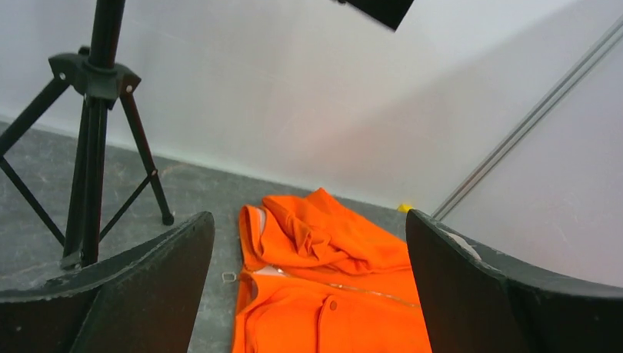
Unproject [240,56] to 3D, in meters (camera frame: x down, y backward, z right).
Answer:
(-0.225, -0.622, -0.133)

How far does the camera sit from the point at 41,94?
1.004ft

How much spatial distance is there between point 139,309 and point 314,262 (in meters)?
0.541

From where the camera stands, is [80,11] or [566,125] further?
[566,125]

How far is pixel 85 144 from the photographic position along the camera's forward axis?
297 millimetres

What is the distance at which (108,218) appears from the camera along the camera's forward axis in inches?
20.37

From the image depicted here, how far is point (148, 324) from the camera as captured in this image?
3.51 inches

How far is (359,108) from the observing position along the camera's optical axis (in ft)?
2.506

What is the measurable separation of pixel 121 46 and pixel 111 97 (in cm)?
35.5

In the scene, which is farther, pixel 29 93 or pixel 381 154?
pixel 381 154

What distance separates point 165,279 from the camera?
9.9cm

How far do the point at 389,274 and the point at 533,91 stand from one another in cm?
61.6

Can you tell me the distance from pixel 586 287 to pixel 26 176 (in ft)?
2.158

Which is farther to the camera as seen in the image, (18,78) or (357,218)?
(357,218)

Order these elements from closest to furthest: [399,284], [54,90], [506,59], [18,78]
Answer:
1. [54,90]
2. [18,78]
3. [399,284]
4. [506,59]

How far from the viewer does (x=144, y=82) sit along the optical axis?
1.999ft

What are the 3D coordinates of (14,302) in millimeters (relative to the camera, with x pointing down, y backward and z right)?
(19, -50, -45)

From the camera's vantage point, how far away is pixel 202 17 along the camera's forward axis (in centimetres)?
56.4

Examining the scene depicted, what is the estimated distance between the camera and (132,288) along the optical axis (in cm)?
8.2

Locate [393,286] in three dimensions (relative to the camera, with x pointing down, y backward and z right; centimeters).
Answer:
(23.6, -71.0, 17.6)

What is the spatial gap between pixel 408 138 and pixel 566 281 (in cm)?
81.7

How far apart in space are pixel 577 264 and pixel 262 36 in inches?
33.14

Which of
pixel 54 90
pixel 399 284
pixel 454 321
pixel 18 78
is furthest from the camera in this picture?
pixel 399 284
